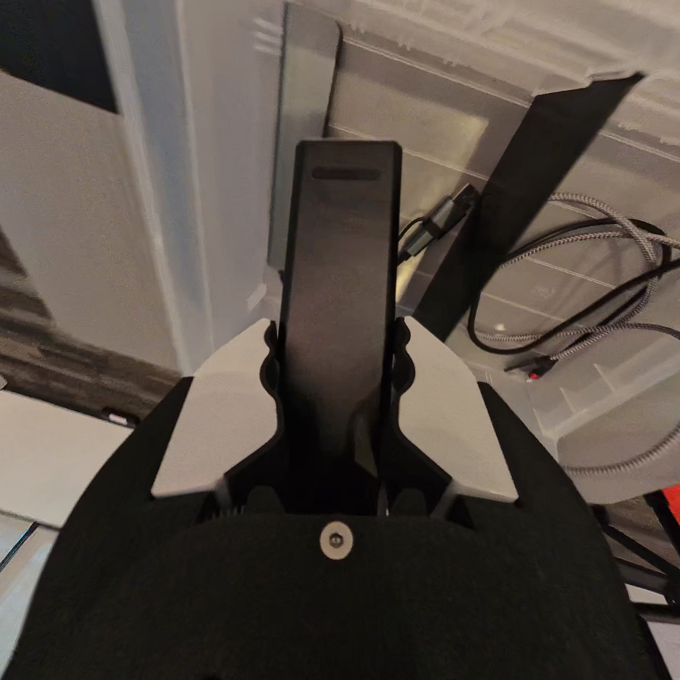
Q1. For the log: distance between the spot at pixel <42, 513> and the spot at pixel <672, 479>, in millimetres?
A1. It comes to 2956 mm.

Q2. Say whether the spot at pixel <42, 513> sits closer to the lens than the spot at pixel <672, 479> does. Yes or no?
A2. No.

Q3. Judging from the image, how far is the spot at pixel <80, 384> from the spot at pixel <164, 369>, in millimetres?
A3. Close to 903 mm.

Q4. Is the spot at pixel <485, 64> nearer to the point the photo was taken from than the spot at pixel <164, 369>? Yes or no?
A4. Yes.

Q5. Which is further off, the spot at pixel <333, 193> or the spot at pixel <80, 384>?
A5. The spot at pixel <80, 384> is farther.

